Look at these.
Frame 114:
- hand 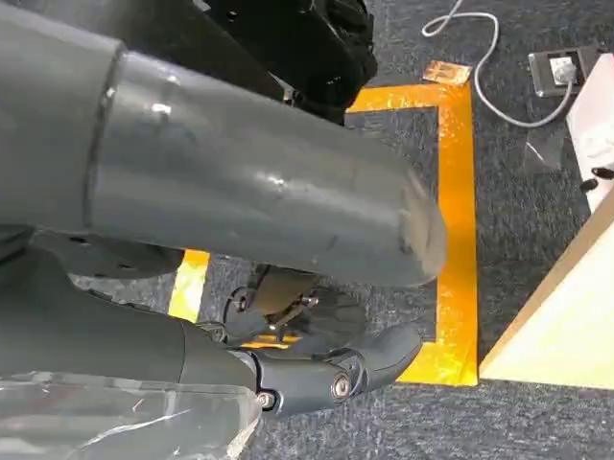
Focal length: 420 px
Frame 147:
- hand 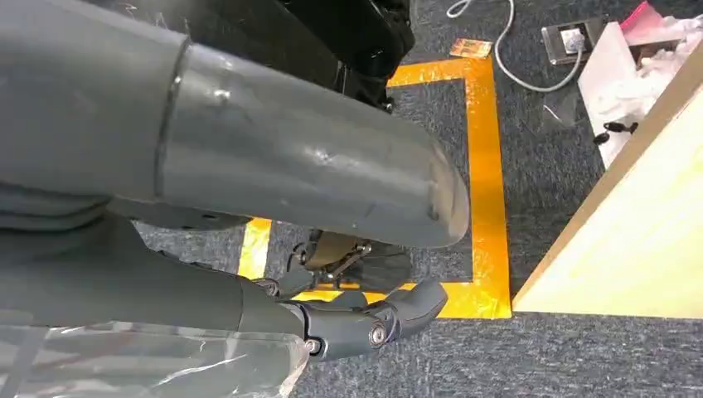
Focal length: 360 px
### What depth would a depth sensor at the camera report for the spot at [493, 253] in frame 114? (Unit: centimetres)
Estimated at 71.6 centimetres.

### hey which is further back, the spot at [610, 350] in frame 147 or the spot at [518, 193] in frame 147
It would be the spot at [518, 193] in frame 147.

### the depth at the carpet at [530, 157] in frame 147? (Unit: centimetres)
The carpet at [530, 157] in frame 147 sits about 75.1 centimetres away.

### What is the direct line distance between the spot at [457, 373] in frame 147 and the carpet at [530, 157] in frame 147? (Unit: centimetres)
45.7 centimetres

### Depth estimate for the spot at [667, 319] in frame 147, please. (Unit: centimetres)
I'd estimate 57.1 centimetres.

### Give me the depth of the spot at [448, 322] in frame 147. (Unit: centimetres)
Its depth is about 65.3 centimetres.

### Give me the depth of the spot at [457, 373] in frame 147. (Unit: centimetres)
It's 61.2 centimetres away.

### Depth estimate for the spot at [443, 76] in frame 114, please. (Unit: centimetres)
It's roughly 93.0 centimetres from the lens.

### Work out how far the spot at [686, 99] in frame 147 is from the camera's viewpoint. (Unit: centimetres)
Maybe 15.0 centimetres.

